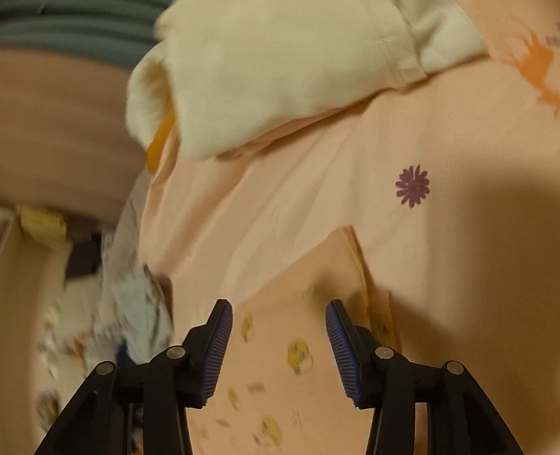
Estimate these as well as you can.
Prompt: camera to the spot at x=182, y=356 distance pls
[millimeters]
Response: Close to 73 mm.

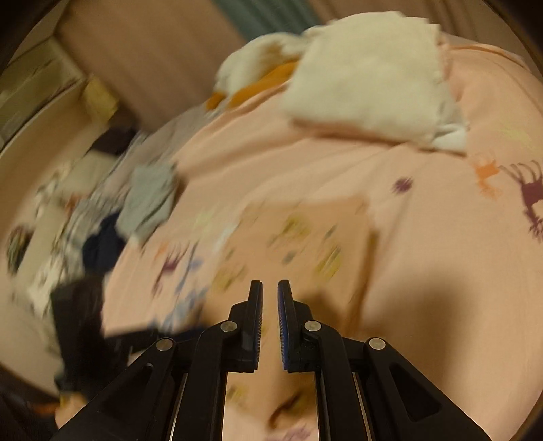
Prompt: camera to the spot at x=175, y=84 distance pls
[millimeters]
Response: Close to 983 mm.

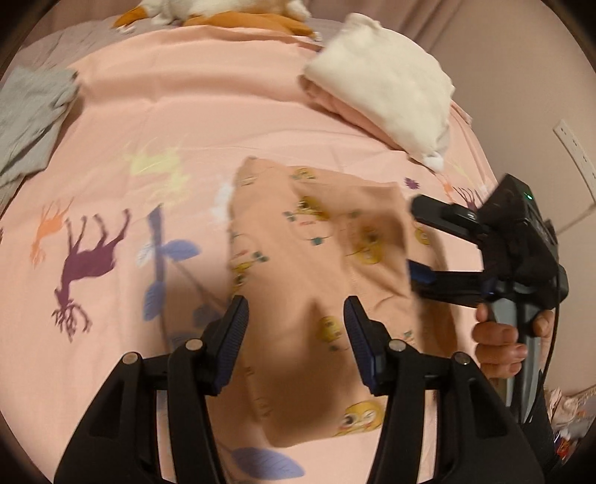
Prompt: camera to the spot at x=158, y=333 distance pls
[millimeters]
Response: Close to 135 mm.

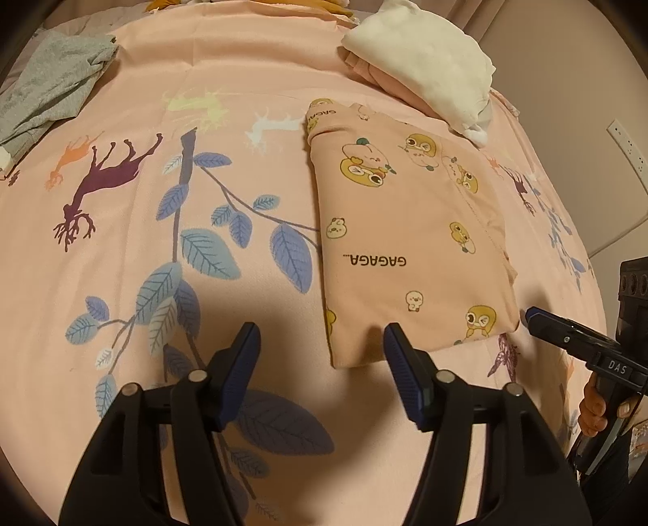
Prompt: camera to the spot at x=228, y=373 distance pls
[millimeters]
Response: Close to 75 mm.

